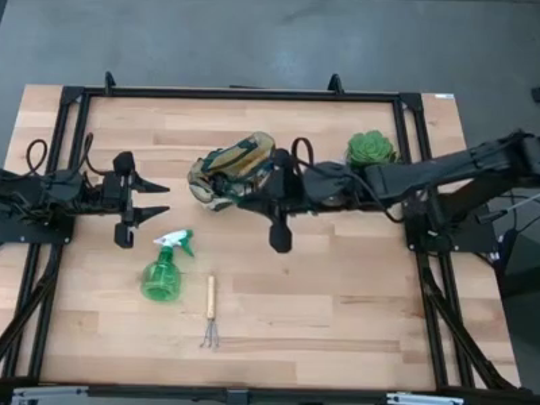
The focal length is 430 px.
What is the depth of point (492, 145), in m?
0.660
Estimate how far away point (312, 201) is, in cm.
74.0
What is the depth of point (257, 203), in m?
0.791
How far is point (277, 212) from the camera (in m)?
0.770
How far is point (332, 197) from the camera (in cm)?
66.8
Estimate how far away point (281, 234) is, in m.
0.729
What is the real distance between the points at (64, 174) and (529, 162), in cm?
78.3
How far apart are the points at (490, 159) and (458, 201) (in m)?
0.227
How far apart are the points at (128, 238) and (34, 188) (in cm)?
21.2
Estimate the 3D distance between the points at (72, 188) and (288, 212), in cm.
38.9
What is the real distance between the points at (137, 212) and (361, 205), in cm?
42.0
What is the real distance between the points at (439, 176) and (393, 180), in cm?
6.9
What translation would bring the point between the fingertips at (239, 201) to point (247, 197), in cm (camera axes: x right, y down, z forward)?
1.5, -0.9, -1.1
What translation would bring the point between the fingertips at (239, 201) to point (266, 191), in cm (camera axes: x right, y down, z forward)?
4.9, -2.3, -3.2
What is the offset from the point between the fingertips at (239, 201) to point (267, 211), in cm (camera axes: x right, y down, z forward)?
4.9, 1.1, -6.4
